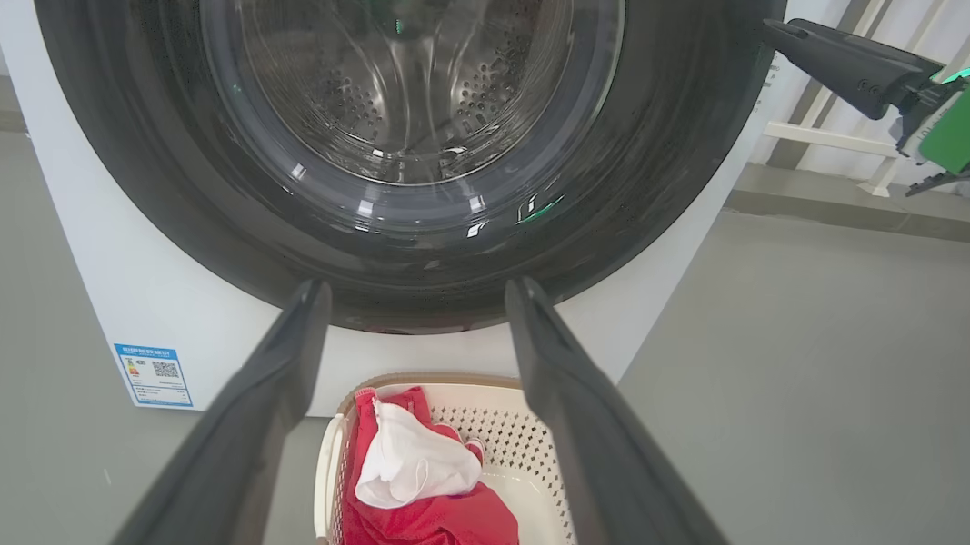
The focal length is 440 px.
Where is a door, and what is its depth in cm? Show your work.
Position in the image: (108, 130)
Endpoints: (76, 118), (746, 118)
Span in pixels = 746 - 76 = 670 px
Real span ≈ 48.9 cm
Distance from the camera = focal length * real span / span in pixels = 440 * 48.9 / 670 = 32.1 cm
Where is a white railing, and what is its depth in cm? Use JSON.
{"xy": [835, 140], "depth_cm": 138.1}
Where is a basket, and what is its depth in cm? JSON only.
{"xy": [525, 438], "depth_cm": 55.2}
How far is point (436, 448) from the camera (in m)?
0.457
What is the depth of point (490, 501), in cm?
44.7
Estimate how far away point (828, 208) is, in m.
1.376
